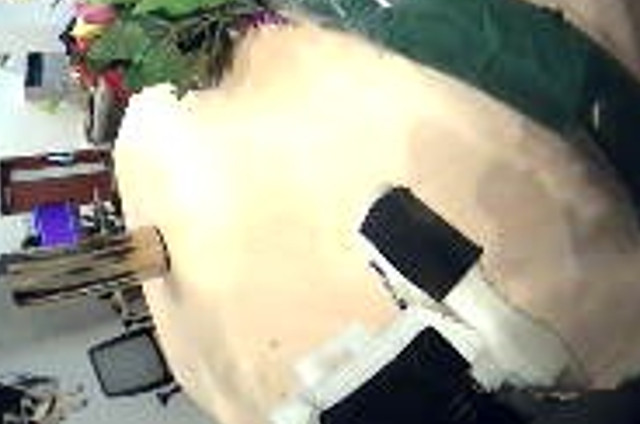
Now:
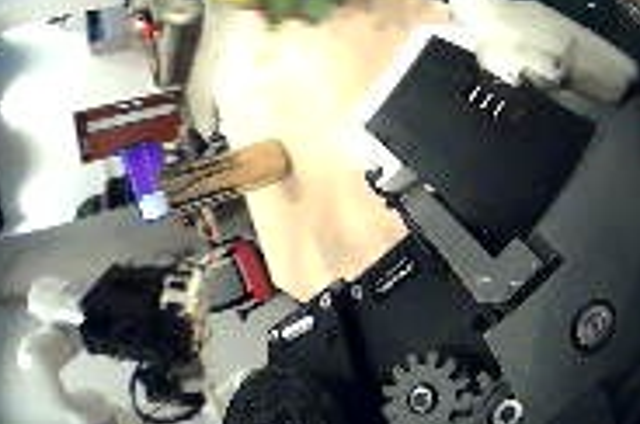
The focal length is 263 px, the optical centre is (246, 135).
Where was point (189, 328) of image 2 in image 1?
moved
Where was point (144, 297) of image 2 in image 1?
moved
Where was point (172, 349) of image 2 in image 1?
moved
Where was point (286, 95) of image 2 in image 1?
[163, 182]
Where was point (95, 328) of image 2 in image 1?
moved
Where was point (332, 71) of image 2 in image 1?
[195, 163]
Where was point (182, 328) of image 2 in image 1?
moved
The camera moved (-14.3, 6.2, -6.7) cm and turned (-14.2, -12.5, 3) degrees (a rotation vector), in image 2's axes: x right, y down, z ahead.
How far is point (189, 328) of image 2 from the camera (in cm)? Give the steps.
Same point in image 1: it moved, so can't triangulate
Depth ≈ 27.8 cm
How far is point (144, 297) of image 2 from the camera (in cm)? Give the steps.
Same point in image 1: it moved, so can't triangulate
Depth ≈ 29.5 cm
